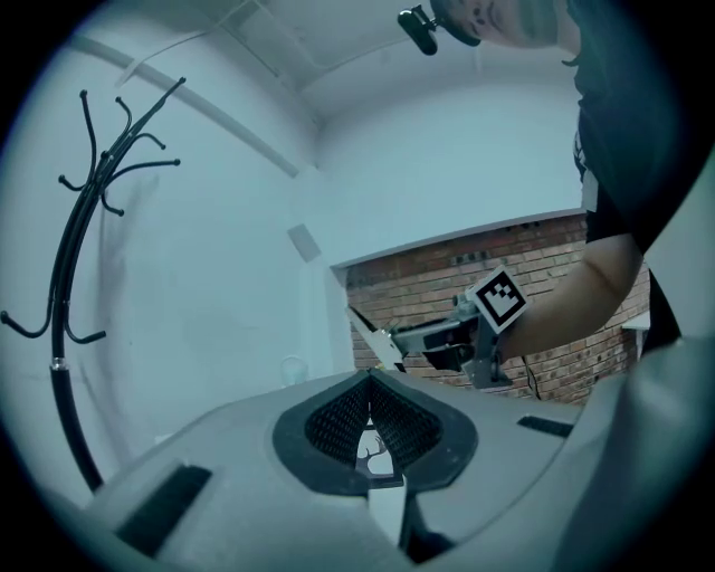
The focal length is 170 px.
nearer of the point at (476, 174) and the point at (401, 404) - The point at (401, 404)
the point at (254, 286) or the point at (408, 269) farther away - The point at (408, 269)
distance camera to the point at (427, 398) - 6.5 cm
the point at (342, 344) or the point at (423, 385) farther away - The point at (342, 344)
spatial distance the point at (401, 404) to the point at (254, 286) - 84.5 cm
